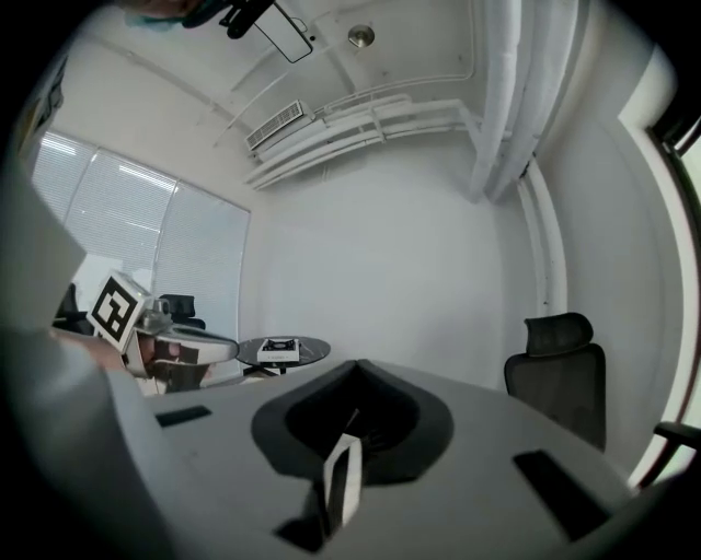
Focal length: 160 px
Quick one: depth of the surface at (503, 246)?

Around 113 cm.

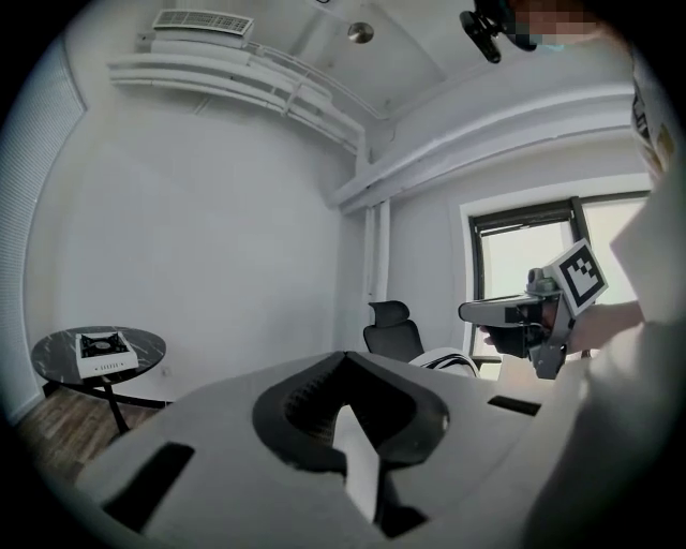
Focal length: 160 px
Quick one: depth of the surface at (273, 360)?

Around 132 cm.

